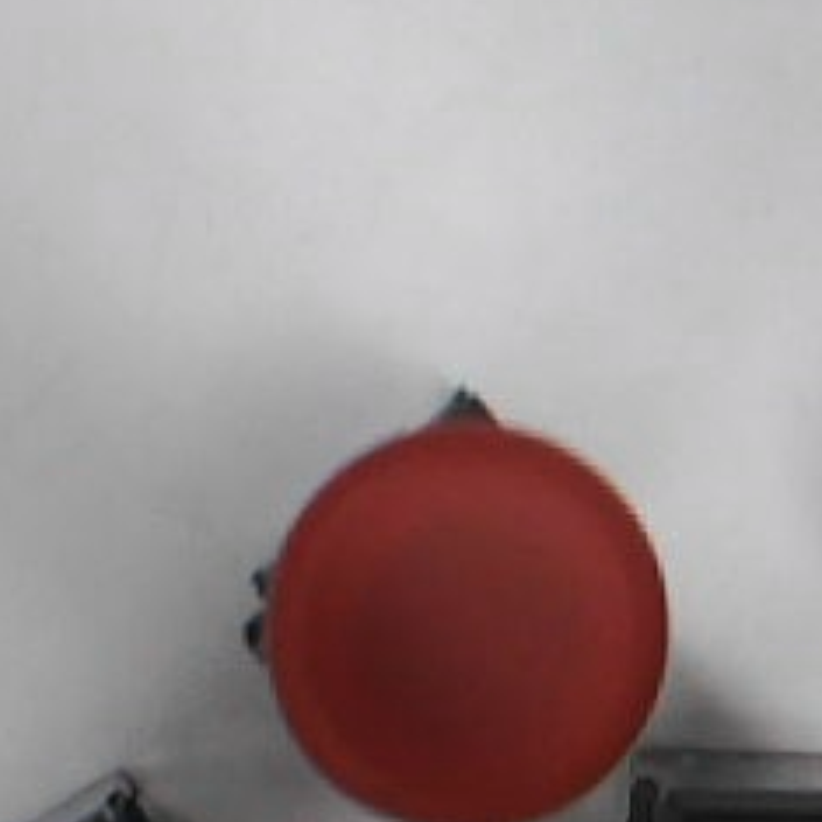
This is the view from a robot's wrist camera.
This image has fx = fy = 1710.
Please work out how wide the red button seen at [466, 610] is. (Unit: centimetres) 3.8 cm.
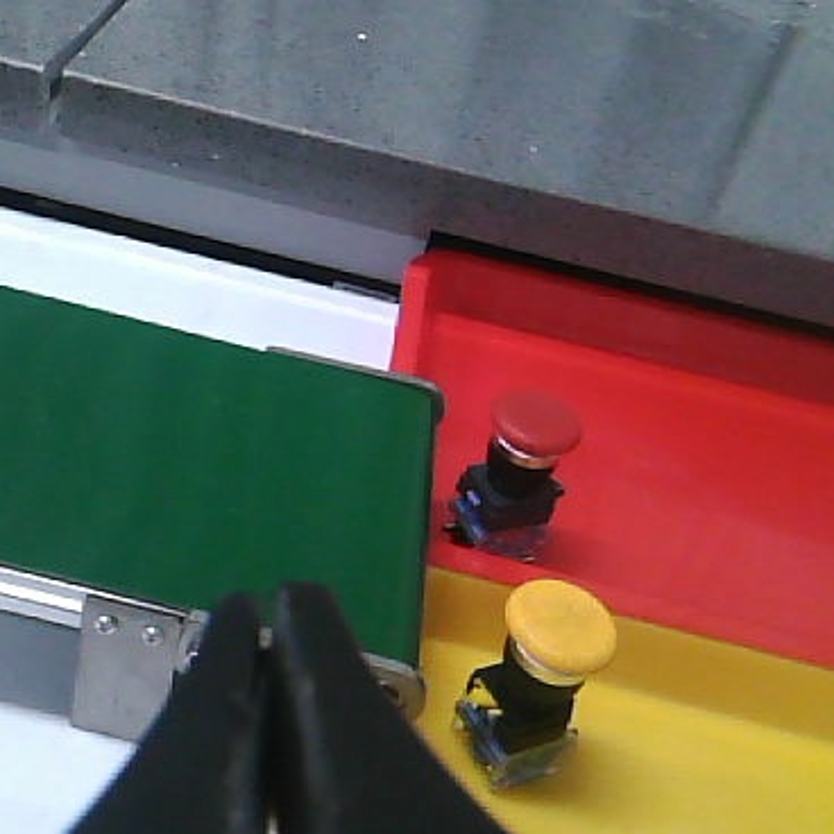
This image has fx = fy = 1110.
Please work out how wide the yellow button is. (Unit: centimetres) 3.7 cm.
